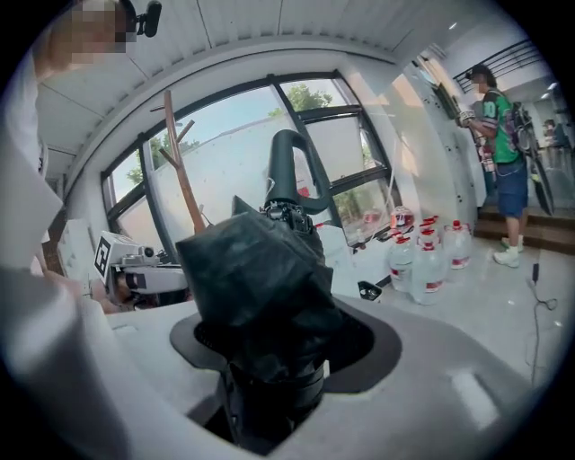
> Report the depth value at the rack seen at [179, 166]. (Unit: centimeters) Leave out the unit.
35.7
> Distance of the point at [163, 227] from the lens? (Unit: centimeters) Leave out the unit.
114.0
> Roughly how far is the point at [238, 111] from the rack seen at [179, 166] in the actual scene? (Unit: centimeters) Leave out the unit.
137.2
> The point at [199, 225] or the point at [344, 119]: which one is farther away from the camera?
point at [344, 119]
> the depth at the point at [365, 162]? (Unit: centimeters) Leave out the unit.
142.4
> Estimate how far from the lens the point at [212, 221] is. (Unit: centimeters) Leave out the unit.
125.9
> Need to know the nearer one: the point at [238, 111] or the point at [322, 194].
point at [322, 194]
